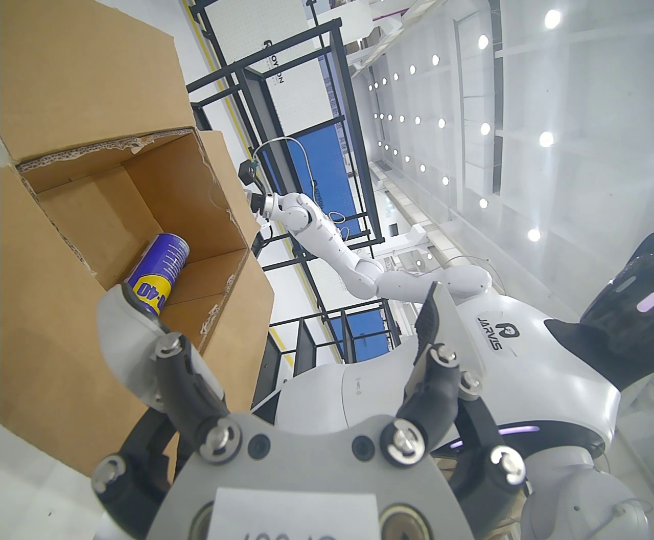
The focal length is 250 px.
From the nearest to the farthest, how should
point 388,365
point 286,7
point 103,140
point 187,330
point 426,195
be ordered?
point 103,140
point 187,330
point 388,365
point 286,7
point 426,195

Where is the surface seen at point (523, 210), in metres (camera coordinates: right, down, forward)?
(3.787, -1.149, 4.204)

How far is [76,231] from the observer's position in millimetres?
319

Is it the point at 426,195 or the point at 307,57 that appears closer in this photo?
the point at 307,57

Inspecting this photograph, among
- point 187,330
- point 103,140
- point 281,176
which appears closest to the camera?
point 103,140

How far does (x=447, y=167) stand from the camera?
5316mm

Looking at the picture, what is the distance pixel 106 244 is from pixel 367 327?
3.06m

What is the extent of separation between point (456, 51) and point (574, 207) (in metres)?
3.36

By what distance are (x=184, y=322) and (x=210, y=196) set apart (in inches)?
9.16

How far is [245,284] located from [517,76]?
5.48 metres

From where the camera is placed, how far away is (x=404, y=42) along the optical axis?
494.3cm

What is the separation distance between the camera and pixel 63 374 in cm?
13.0

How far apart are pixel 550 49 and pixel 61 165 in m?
5.39

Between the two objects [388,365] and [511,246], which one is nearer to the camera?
[388,365]

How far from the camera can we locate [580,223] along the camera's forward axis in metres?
3.44

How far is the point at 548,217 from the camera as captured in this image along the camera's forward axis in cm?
384.8

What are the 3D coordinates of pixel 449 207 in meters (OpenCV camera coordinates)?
(3.216, -1.575, 5.654)

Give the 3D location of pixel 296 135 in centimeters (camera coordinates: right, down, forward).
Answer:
(-18.6, -158.7, 276.9)

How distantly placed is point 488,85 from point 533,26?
990 millimetres

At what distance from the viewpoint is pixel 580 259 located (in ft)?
11.70

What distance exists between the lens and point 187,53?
2.00 meters

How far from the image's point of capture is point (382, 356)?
58.4 centimetres

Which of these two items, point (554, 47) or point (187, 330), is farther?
point (554, 47)
